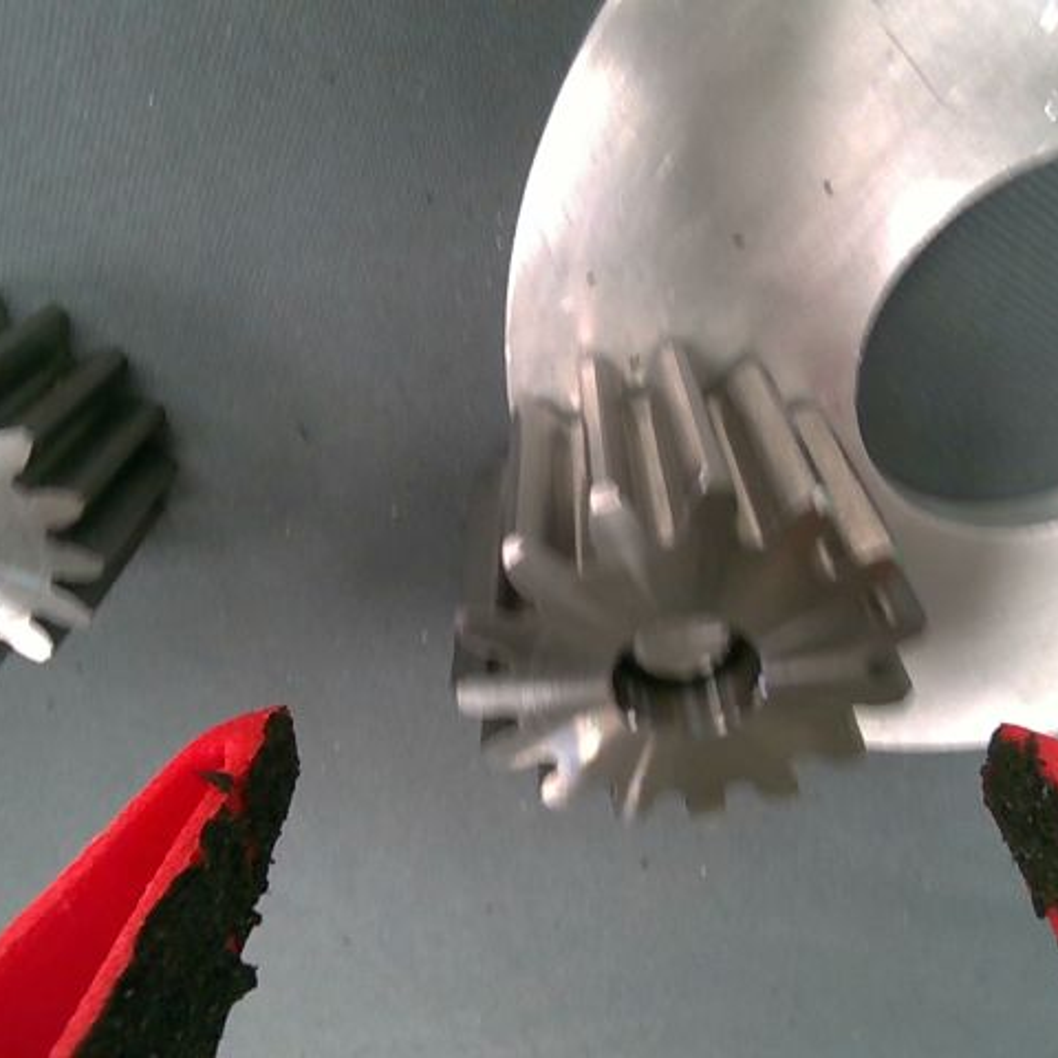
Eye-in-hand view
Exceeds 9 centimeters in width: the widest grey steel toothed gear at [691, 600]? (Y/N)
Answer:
N.
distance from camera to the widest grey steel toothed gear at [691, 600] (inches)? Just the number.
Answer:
3.3
